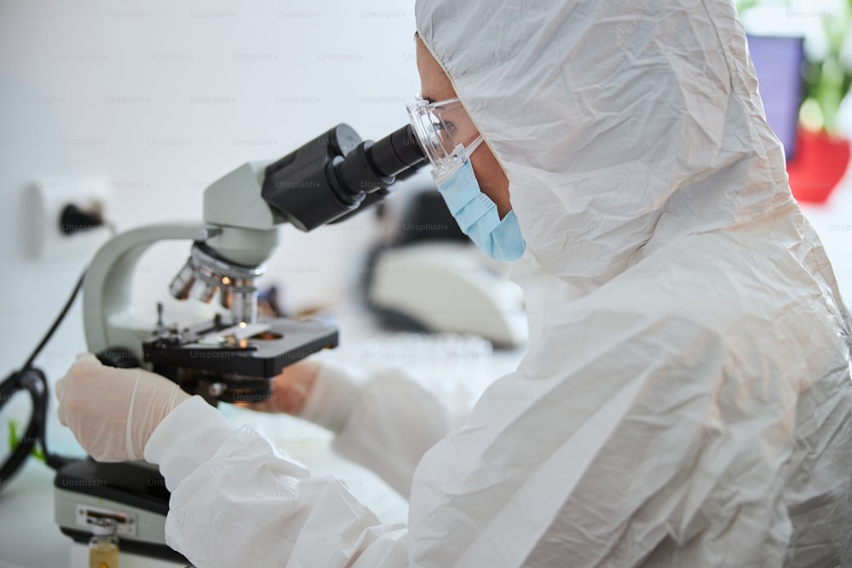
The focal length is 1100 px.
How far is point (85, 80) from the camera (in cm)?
110.7
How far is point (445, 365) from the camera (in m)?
1.347
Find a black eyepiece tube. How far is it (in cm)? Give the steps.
Location: (337, 175)
Opposite edges: (266, 201), (419, 145)
Size in pixels = sqrt((419 - 266)^2 + (201 - 145)^2) = 163 px
True size: about 13.1 cm
Distance = focal length * true size / size in pixels = 1100 * 13.1 / 163 = 88.4 cm
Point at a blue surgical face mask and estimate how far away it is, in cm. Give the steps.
Location: (480, 215)
Opposite edges: (447, 175), (516, 259)
Size in pixels = sqrt((516 - 447)^2 + (259 - 175)^2) = 109 px
True size: about 8.8 cm
Distance = focal length * true size / size in pixels = 1100 * 8.8 / 109 = 88.8 cm
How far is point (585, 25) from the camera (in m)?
0.770
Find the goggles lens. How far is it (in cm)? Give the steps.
Location: (444, 132)
Opposite edges: (419, 97), (462, 161)
Size in pixels = sqrt((462 - 419)^2 + (161 - 97)^2) = 77 px
True size: about 6.0 cm
Distance = focal length * true size / size in pixels = 1100 * 6.0 / 77 = 85.7 cm
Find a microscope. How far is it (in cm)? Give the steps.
Location: (238, 325)
Opposite edges: (64, 530), (343, 124)
Size in pixels = sqrt((343 - 64)^2 + (530 - 124)^2) = 493 px
True size: about 40.4 cm
Distance = focal length * true size / size in pixels = 1100 * 40.4 / 493 = 90.1 cm
